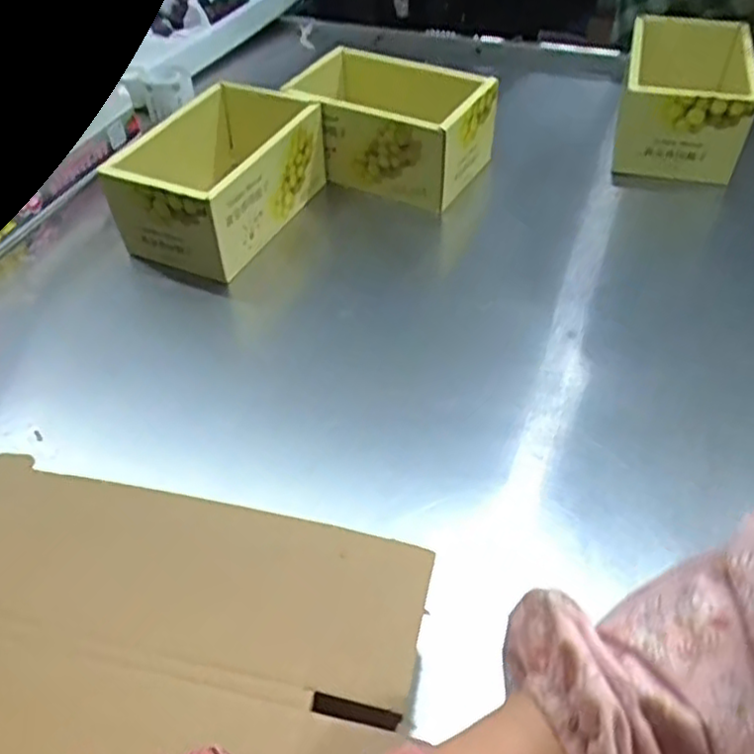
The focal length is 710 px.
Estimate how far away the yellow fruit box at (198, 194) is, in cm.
82.4
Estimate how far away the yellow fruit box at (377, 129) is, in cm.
87.9
